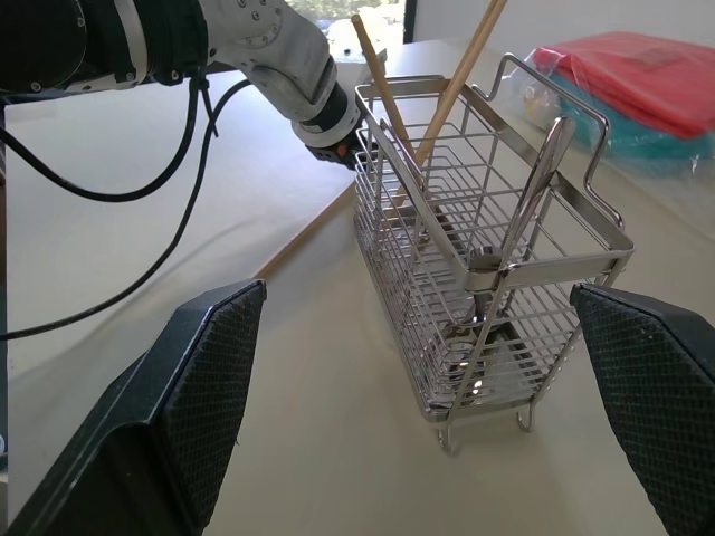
Need depth of point x=216, y=396 from the camera. Round it.
Answer: Close to 7 centimeters.
Which is more close to camera, point x=316, y=275 or point x=425, y=373?
Answer: Point x=425, y=373 is closer.
Measure the straight-line distance from point x=216, y=396 to point x=445, y=468. Round it.
Answer: About 22 centimeters.
